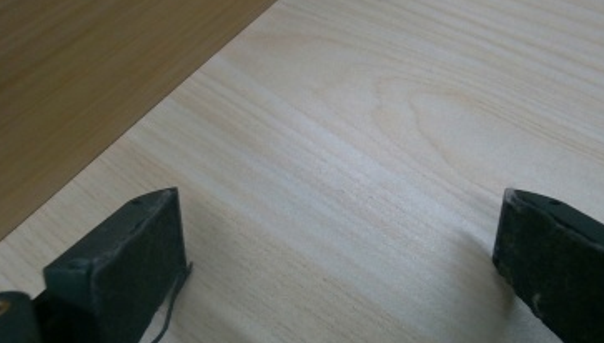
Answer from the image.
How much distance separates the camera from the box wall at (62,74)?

about 3.7 inches

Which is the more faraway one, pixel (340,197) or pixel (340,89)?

pixel (340,89)

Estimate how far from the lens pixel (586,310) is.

about 2.4 inches

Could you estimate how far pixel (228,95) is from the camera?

about 5.1 inches

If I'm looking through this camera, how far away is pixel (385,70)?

about 5.3 inches

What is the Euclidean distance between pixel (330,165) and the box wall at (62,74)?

about 3.1 inches

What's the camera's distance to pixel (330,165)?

about 4.5 inches

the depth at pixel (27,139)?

about 3.8 inches

